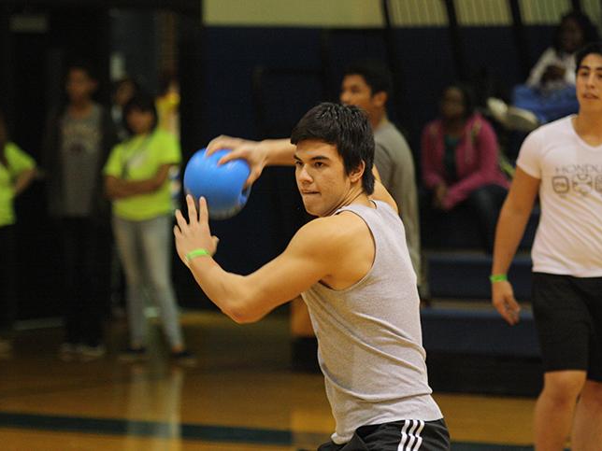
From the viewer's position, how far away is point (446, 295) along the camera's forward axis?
58.1 feet

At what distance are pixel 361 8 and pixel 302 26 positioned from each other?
561 mm

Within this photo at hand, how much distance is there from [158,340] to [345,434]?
14.2 metres

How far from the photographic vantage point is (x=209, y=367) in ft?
60.3

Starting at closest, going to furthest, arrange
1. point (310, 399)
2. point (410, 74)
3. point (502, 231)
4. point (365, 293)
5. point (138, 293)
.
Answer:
point (365, 293) → point (502, 231) → point (310, 399) → point (138, 293) → point (410, 74)

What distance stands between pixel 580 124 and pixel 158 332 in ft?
39.8

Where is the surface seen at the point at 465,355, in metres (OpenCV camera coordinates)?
(1.04, 0.82, 16.25)

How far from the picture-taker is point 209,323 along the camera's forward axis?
23.7m

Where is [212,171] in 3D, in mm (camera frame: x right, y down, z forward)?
(-259, -159, 7527)

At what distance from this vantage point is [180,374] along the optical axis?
1769 cm

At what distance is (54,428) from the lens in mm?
13781

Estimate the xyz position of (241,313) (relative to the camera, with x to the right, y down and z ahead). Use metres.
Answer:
(-0.16, 0.24, 6.89)

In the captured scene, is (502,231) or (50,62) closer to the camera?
(502,231)

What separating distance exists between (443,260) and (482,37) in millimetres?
4808

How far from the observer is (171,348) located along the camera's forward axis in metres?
19.3

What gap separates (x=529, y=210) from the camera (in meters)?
10.7

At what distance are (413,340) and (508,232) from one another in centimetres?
367

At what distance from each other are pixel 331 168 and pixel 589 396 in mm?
3760

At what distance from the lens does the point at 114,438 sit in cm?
1323

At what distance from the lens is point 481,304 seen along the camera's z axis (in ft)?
57.0

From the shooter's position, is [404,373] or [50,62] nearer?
[404,373]

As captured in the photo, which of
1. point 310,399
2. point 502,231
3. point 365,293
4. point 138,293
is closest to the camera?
point 365,293

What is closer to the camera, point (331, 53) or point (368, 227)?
point (368, 227)
